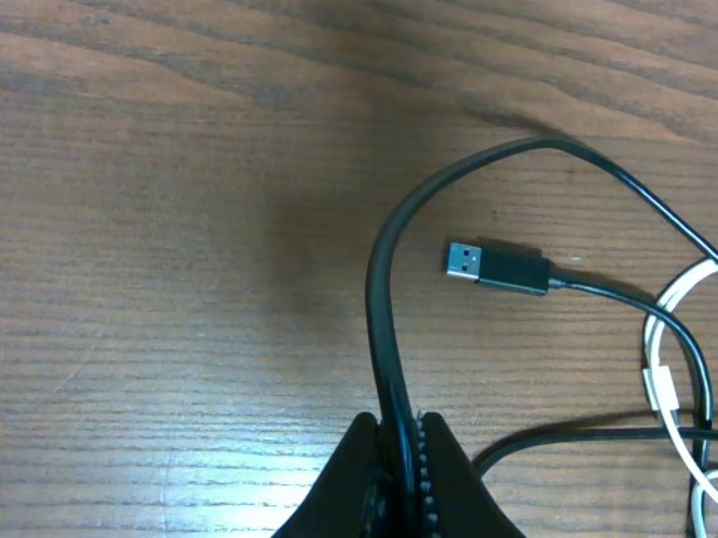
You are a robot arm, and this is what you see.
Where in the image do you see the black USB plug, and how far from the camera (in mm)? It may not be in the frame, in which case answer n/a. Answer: [498, 265], 181 millimetres
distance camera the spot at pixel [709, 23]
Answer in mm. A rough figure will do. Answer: 202
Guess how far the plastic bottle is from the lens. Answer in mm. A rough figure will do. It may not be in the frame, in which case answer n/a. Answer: n/a
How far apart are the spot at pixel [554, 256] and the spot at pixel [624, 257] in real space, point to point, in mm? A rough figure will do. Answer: 31
